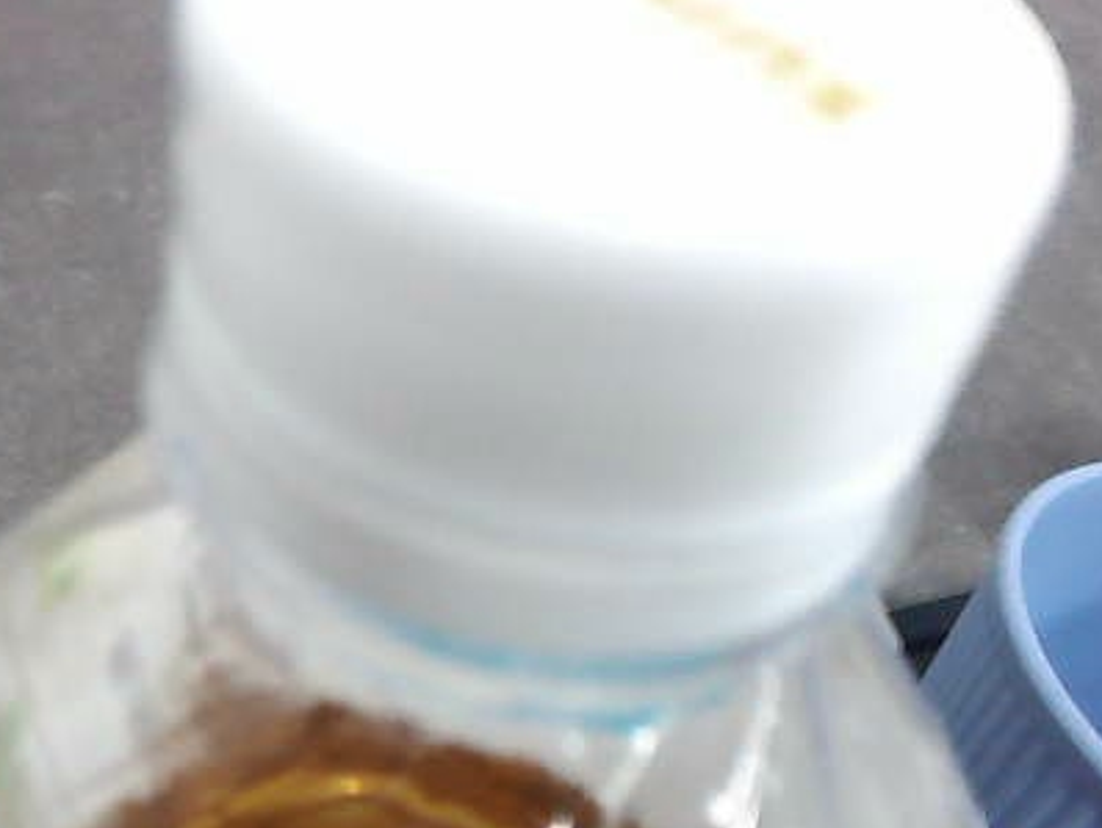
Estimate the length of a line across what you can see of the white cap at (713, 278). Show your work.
True size ≈ 28.0 cm
Opposite edges: (167, 278), (1009, 278)
Apparent size = 1009 - 167 = 842 px
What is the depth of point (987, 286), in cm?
41.7
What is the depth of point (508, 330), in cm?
31.8
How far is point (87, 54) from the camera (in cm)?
44.7
